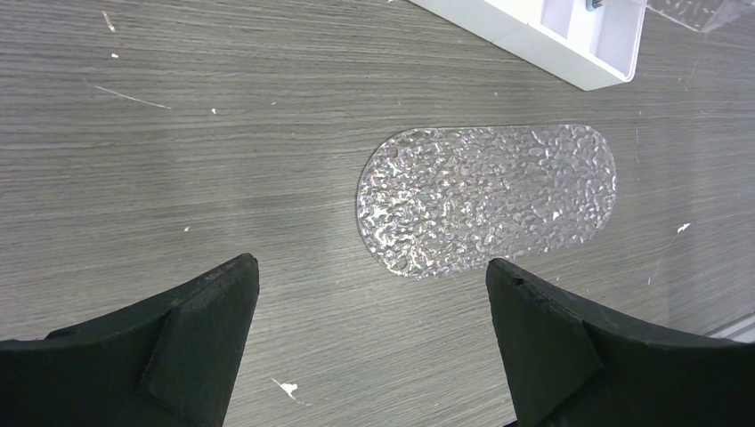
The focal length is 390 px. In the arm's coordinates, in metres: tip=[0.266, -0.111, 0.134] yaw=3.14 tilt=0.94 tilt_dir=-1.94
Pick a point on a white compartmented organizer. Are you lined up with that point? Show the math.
White compartmented organizer: pixel (551, 44)
Spot straight below the gripper: (292, 239)
Offset right in the image ≈ 0.197 m
Offset up in the image ≈ 0.151 m
Image right, in the arm's axes = (cos(yaw), sin(yaw)) = (cos(3.14), sin(3.14)) = (-1.000, 0.002)
Image up, in the arm's axes = (-sin(yaw), cos(yaw)) = (-0.002, -1.000)
Move = offset right × image right + offset up × image up = 0.197 × (-1.000, 0.002) + 0.151 × (-0.002, -1.000) = (-0.197, -0.151) m
Target = tip + move = (0.266, -0.111) + (-0.197, -0.151) = (0.069, -0.262) m
Length of the move = √((-0.197)² + (-0.151)²) = 0.248 m
Lined up (within 0.02 m)? 0.248 ≥ 0.02, so no
